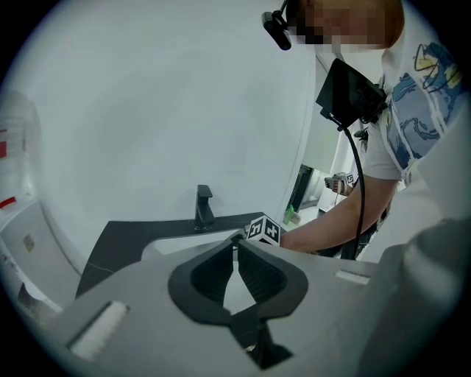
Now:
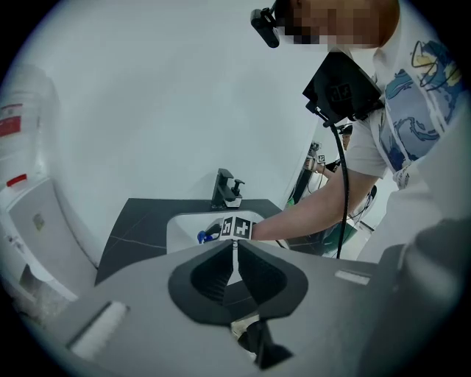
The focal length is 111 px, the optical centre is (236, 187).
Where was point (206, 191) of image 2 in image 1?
[188, 209]
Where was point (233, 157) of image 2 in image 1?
[215, 171]
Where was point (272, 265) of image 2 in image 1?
on the gripper
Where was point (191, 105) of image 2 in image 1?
[161, 118]
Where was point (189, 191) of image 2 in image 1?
[170, 211]
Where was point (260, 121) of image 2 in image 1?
[244, 127]
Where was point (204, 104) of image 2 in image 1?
[176, 115]
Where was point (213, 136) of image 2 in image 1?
[188, 149]
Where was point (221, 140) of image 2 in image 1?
[198, 153]
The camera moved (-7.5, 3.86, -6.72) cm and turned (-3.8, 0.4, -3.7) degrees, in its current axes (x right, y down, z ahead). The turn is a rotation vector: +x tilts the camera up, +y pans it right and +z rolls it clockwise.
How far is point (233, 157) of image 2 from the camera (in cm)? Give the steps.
Same point in image 1: (215, 171)
Lens distortion: small
Without the rotation = (215, 171) rotated by (3.8, -0.4, 3.7) degrees = (215, 162)
Shift in x = 215 - 233 = -18 px
Pixels from centre = 215 - 236 = -21 px
Depth = (focal length · move right - pixels from centre · move ahead) / shift = (111 · (-7.5) - (-21) · (-6.72)) / (-18) = (-832.5 - 141.12) / (-18) = -973.62 / (-18) = 54.1 cm
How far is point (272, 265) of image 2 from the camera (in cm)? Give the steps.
Same point in image 1: it moves with the camera, so can't triangulate
Depth by eye ≈ 6.1 cm
